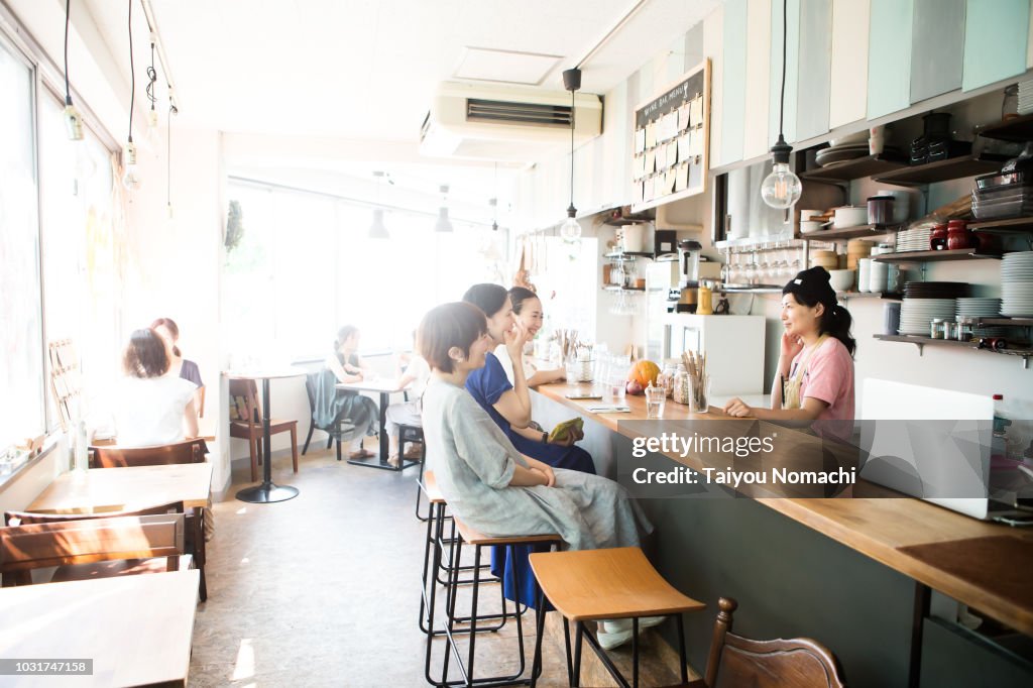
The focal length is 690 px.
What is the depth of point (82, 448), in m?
3.299
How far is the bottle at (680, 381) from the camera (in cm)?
316.4
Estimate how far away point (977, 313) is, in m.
3.271
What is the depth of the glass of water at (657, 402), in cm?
306.1
